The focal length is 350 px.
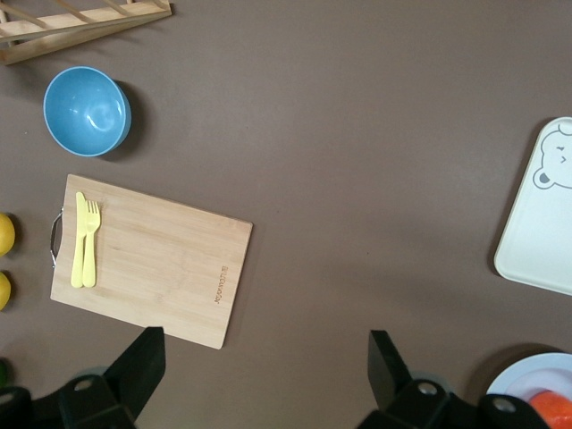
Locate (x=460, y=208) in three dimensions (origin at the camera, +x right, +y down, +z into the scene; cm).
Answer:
(28.1, -1.6, 56.5)

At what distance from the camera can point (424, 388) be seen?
10.4 cm

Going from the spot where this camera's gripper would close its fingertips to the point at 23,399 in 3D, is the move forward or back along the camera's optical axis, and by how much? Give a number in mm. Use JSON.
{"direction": "back", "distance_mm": 68}

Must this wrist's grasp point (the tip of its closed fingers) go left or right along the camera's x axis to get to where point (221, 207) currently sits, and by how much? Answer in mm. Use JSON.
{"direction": "left", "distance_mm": 105}

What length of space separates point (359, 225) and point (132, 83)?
44.4cm

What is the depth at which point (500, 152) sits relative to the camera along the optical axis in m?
0.547

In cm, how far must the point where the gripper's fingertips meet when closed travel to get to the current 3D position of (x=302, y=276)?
43.9

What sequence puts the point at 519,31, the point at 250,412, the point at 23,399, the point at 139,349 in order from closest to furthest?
the point at 23,399 < the point at 139,349 < the point at 519,31 < the point at 250,412

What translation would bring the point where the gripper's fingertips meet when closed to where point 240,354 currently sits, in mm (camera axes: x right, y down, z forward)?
(-77, 186, 466)

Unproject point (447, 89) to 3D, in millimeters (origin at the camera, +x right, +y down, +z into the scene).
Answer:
(247, -201, 537)

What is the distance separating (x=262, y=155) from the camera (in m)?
0.572

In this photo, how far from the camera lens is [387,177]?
0.565m

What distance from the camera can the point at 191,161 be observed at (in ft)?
1.908

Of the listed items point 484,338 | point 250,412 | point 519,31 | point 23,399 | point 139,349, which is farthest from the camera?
point 250,412

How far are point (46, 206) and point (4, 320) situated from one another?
24.6cm

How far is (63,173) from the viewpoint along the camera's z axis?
0.601m

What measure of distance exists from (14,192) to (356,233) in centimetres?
60.8

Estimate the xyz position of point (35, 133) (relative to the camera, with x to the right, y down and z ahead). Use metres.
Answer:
(-0.439, -0.146, 0.594)

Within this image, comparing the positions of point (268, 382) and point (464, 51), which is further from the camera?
point (268, 382)

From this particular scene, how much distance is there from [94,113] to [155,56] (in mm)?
137

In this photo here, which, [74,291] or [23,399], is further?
[74,291]

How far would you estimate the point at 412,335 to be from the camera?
1.983 feet

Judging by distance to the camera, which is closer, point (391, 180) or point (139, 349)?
point (139, 349)

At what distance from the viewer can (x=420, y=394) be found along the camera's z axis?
0.102 meters

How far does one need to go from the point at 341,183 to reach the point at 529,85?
322 mm

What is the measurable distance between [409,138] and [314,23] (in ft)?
0.765

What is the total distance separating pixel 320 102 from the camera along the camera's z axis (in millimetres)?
553
